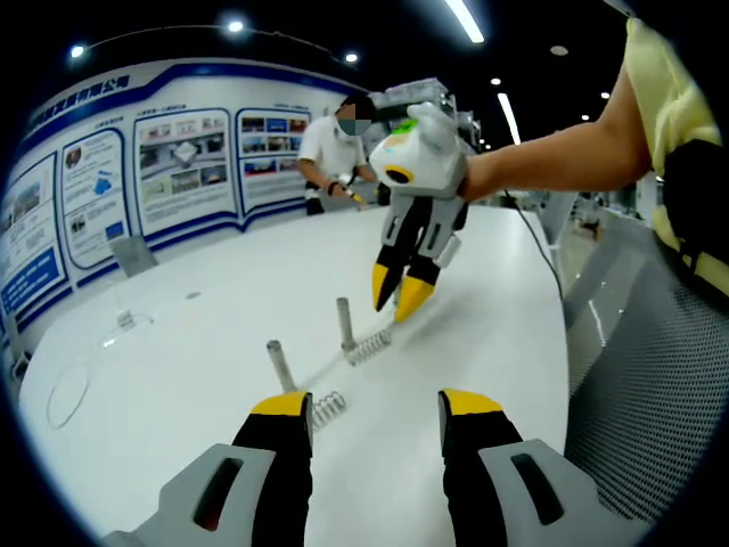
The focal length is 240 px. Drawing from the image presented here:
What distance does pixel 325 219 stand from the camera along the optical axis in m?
1.126

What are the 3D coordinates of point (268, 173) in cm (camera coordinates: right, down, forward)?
(-103.4, -107.1, 211.7)

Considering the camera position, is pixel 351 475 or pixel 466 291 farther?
pixel 466 291

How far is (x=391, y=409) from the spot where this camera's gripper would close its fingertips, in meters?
0.077

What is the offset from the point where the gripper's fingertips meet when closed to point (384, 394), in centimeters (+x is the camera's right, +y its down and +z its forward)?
(0.8, 4.0, 7.6)

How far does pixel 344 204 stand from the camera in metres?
1.454

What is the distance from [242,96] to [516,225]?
249.8cm

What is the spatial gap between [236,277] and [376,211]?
36.32 inches

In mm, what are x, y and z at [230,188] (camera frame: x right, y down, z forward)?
(-1288, -840, 1840)

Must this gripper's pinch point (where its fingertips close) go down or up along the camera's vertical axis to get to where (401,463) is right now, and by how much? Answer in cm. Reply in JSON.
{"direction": "down", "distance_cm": 6.7}

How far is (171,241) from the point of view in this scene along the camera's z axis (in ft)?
4.886

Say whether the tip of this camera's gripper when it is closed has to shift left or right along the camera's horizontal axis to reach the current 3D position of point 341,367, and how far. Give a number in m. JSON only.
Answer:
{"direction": "left", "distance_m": 0.033}

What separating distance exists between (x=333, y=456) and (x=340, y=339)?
146mm

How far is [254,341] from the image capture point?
0.268m

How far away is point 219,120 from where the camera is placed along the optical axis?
4.927ft

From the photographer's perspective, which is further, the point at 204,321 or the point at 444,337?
the point at 204,321

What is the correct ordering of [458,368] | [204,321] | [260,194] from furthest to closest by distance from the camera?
1. [260,194]
2. [204,321]
3. [458,368]

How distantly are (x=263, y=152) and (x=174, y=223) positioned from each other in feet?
3.641

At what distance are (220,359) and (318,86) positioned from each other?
3.172 meters

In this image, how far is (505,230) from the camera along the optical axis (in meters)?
0.752

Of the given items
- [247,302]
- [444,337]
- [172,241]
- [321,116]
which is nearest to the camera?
[444,337]

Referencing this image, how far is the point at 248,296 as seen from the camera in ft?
1.259

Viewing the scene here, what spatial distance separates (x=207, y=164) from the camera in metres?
1.581

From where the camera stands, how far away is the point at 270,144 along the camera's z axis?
202.0 cm

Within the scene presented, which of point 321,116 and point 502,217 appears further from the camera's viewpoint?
point 321,116

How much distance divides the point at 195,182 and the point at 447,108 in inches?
100.59

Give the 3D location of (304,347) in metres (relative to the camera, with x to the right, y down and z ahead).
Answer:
(-0.074, 0.076, 0.258)
